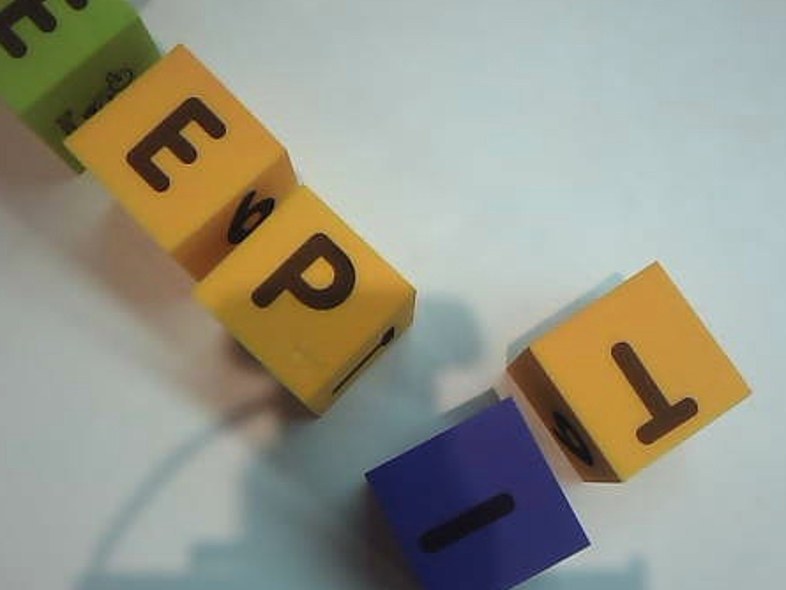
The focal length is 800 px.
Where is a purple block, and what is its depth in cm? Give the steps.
Pixel: (477, 509)
Edges: (436, 435), (515, 583)
Apparent span = √((515 − 436)² + (583 − 435)²) = 168 px
Physical span ≈ 4.9 cm
Distance from the camera = focal length × physical span ÷ apparent span = 800 × 4.9 ÷ 168 = 23.3 cm
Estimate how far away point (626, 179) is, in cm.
30.9
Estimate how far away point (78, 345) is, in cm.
29.4
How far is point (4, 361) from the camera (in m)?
0.293
